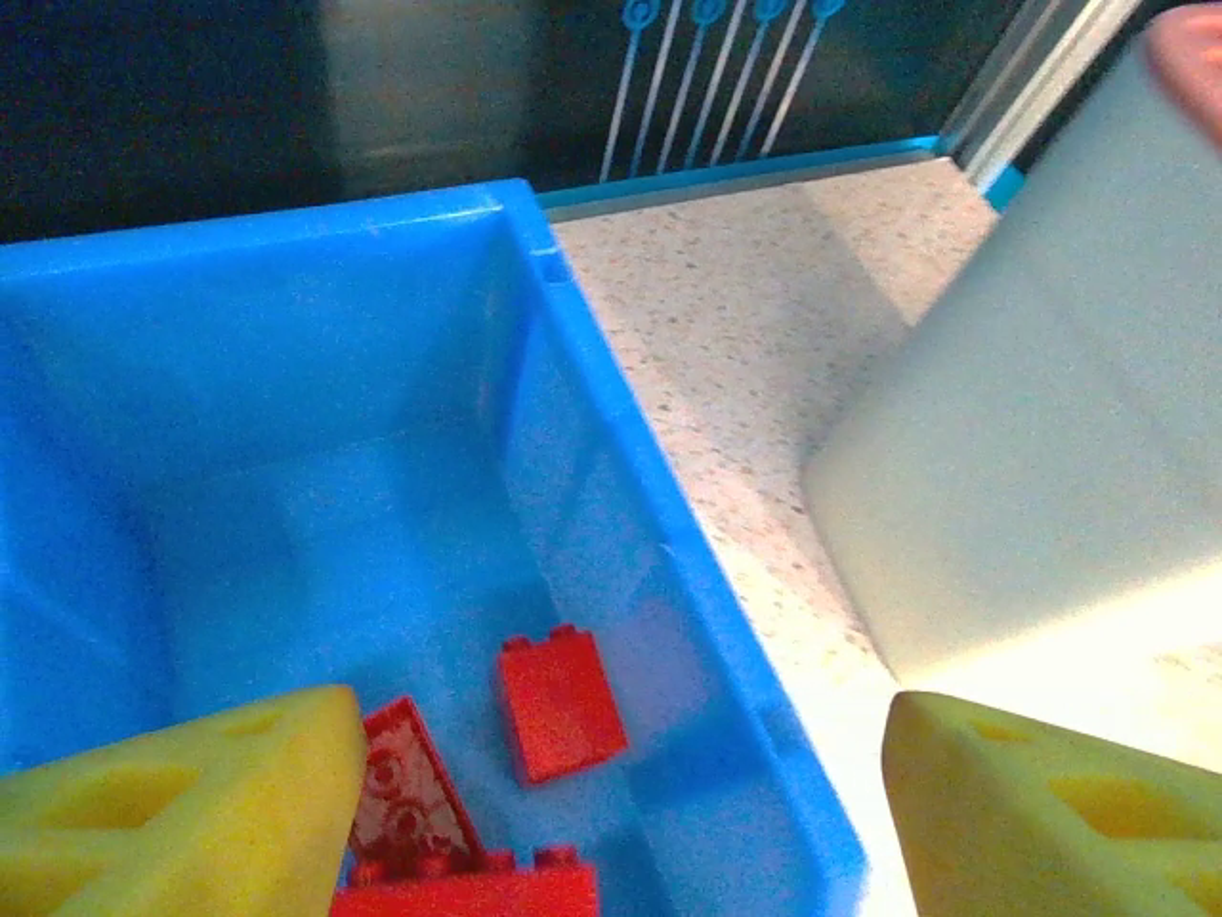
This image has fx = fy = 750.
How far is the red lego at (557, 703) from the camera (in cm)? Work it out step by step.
Real size ≈ 4.1 cm
Opposite edges: (540, 642), (577, 771)
Size in the image = √((577 − 540)² + (771 − 642)²) = 134 px
Depth = focal length × real size / size in the image = 750 × 4.1 / 134 = 22.9 cm
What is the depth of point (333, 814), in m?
0.085
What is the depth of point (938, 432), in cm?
24.8
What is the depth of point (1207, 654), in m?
0.331
